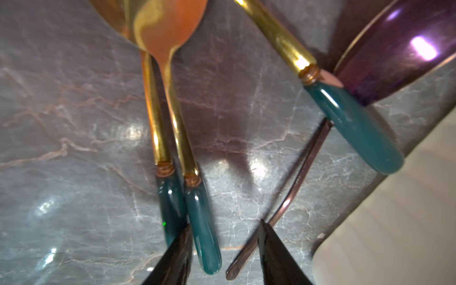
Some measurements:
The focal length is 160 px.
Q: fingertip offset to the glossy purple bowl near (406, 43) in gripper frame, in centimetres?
right 5.8, then up 9.1, then back 0.3
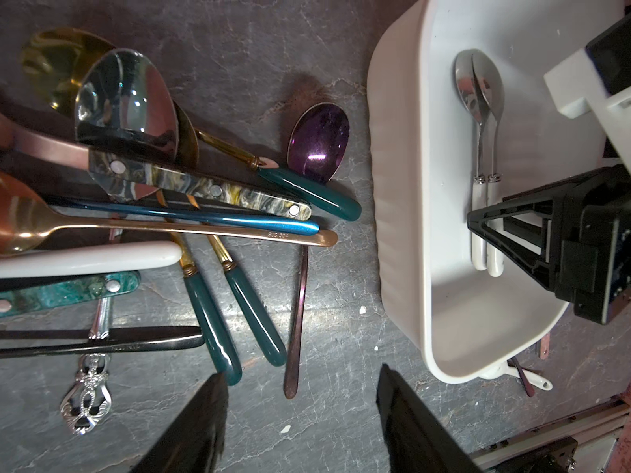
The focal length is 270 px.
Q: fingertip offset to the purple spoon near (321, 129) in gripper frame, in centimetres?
right 1.0, then up 7.0, then forward 10.0
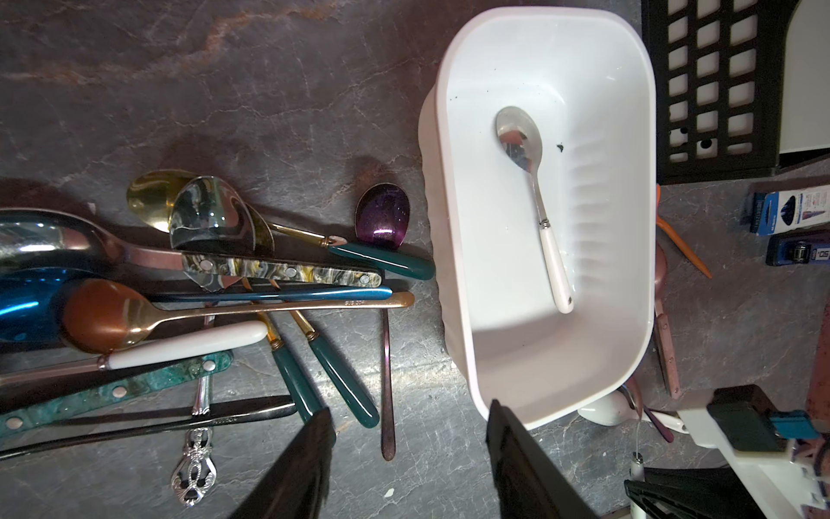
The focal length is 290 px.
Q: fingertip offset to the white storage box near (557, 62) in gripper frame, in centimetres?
right 10.9, then up 11.2, then forward 19.4
